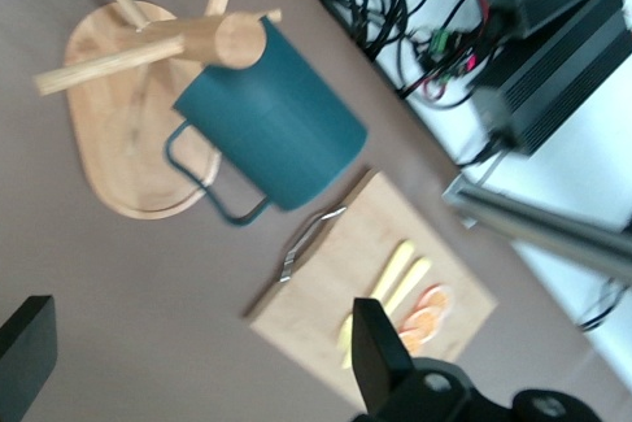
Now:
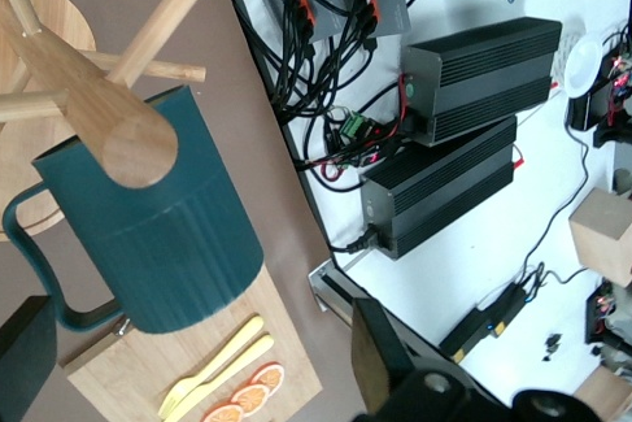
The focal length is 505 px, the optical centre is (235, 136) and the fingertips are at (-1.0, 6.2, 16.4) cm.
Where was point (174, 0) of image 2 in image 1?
out of view
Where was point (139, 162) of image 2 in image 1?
[242, 47]
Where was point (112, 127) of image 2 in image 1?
[216, 28]
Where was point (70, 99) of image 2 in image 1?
[185, 36]
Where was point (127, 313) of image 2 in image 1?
[272, 198]
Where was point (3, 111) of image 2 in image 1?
[145, 54]
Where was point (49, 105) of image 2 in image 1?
[173, 46]
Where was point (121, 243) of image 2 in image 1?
[252, 138]
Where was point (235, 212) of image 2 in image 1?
[331, 99]
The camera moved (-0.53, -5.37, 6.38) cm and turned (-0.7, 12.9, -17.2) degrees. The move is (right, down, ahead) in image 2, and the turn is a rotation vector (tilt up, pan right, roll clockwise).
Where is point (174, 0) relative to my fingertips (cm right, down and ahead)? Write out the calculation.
In image 1: out of view, so can't triangulate
Depth ≈ 16.9 cm
Right of the camera = (x - centre x) · depth / focal length = (174 - 235) · 16.9 / 505 = -2.0 cm
Down from the camera = (y - centre y) · depth / focal length = (0 - 136) · 16.9 / 505 = -4.6 cm
From the fingertips = (right, down, depth) - fingertips = (-2.0, -4.6, 16.9) - (-1.0, 6.2, 16.4) = (-1.0, -10.8, 0.5) cm
Is that point where the fingertips would close? no
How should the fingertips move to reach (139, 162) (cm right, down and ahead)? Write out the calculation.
In image 1: (242, 47)
Lens distortion: small
Without the rotation = (242, 47) rotated by (0.7, -12.9, 17.2) degrees = (156, 28)
Disparity in y = 28 - 162 = -134 px
Pixels from centre = 28 - 136 = -108 px
Depth = (focal length · move down - pixels from centre · move ahead) / disparity = (505 · (-5.37) - (-108) · 6.38) / (-134) = (-2711.85 - (-689.04)) / (-134) = -2022.81 / (-134) = 15.1 cm
Right of the camera = (x - centre x) · depth / focal length = (139 - 235) · 15.1 / 505 = -2.9 cm
Down from the camera = (y - centre y) · depth / focal length = (162 - 136) · 15.1 / 505 = 0.8 cm
From the fingertips = (right, down, depth) - fingertips = (-2.9, 0.8, 15.1) - (-1.0, 6.2, 16.4) = (-1.9, -5.4, -1.3) cm
Is that point where the fingertips would close? no
